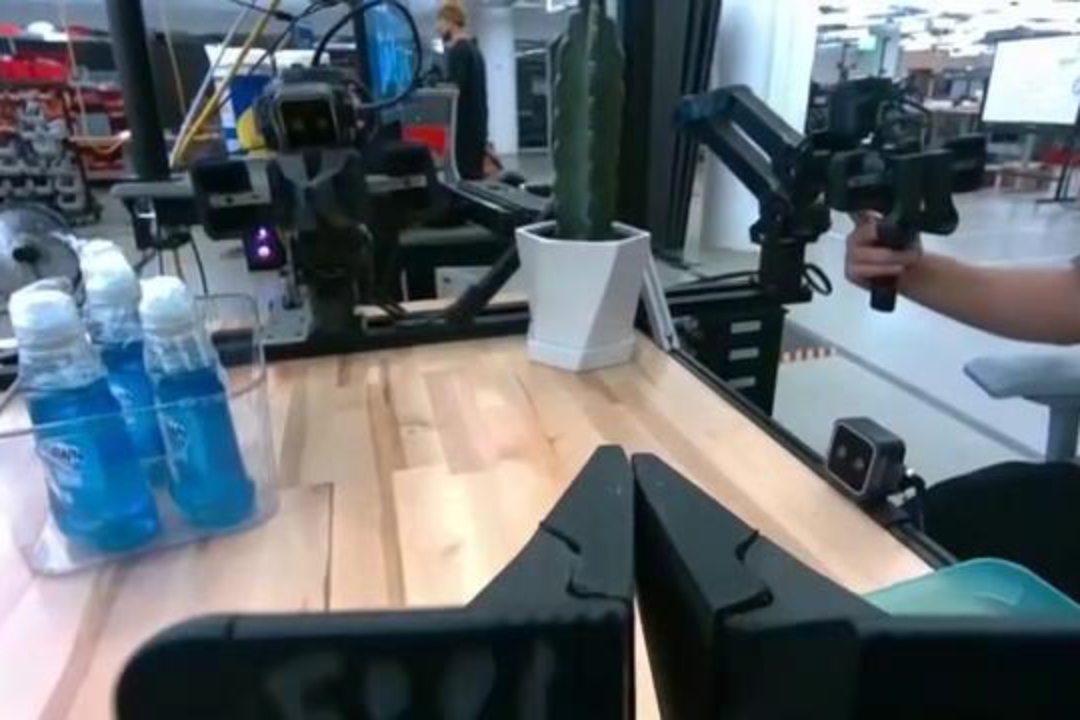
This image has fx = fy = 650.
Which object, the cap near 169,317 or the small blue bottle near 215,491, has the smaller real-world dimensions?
cap
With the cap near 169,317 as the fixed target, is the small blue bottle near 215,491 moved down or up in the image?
up
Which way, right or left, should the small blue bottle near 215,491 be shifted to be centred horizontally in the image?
right
